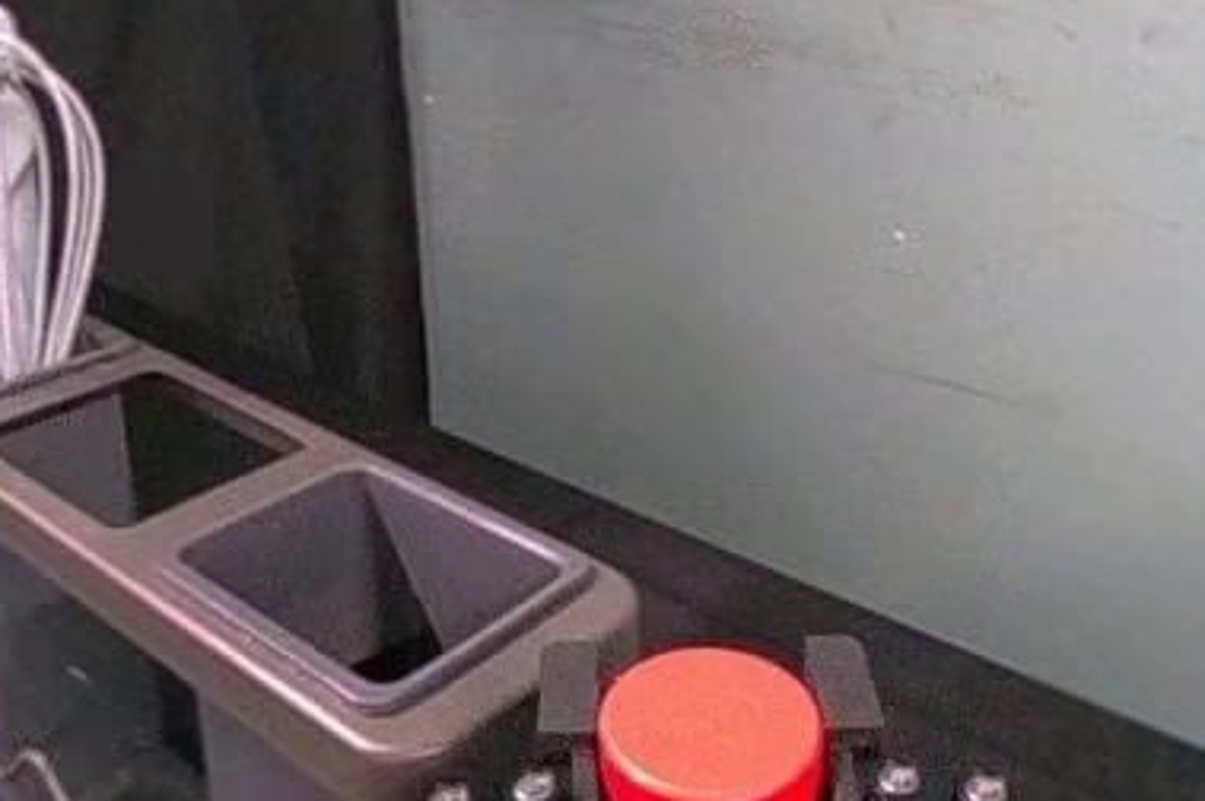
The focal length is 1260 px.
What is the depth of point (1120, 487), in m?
0.714
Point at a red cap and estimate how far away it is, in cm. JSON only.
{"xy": [707, 732], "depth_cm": 13.9}
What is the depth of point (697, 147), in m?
0.837
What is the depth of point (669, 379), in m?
0.908
